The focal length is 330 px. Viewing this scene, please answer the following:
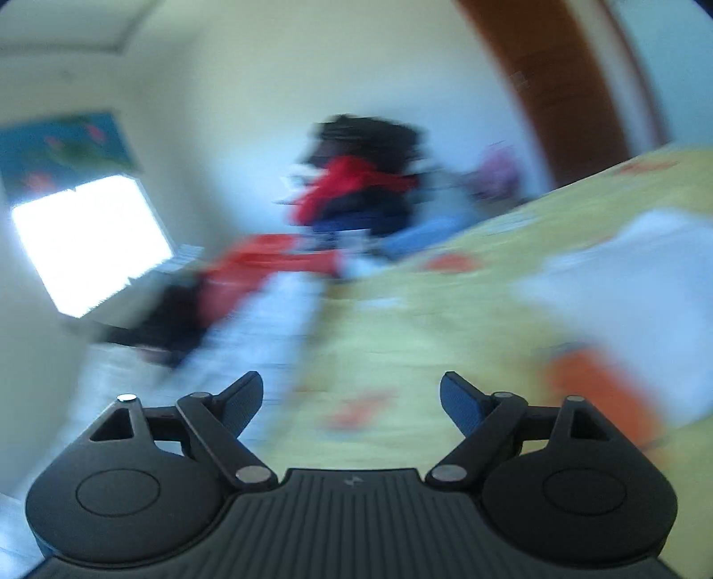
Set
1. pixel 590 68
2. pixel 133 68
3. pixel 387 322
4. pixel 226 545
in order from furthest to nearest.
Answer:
pixel 133 68 > pixel 590 68 > pixel 387 322 > pixel 226 545

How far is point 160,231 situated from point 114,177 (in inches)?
22.91

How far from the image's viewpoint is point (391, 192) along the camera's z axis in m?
1.675

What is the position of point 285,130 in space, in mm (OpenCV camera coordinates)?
(-493, -1233, 2248)

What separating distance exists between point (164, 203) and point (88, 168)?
72.0 cm

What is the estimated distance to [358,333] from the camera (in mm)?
513

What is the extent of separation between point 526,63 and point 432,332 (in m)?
2.348

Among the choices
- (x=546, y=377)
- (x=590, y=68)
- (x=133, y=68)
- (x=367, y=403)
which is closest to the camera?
(x=546, y=377)

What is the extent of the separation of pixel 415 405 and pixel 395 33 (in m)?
2.447

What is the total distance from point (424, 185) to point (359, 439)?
175.9 centimetres

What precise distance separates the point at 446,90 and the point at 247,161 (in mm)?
1599

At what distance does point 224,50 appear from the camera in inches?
78.88

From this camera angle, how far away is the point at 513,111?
1.870 m

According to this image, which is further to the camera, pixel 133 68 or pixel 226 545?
pixel 133 68

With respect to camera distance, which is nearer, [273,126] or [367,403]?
[367,403]

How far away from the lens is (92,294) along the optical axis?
1555 millimetres

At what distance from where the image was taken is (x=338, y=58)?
194.2 cm

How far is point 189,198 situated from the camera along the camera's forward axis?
250.3 centimetres

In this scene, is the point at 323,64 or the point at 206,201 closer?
the point at 323,64

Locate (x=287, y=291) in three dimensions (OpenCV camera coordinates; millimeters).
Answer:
(-134, -9, 689)

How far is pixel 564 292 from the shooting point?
0.326 meters

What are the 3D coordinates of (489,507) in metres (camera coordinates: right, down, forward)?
(0.025, 0.038, 0.047)

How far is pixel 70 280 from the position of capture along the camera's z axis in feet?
4.730
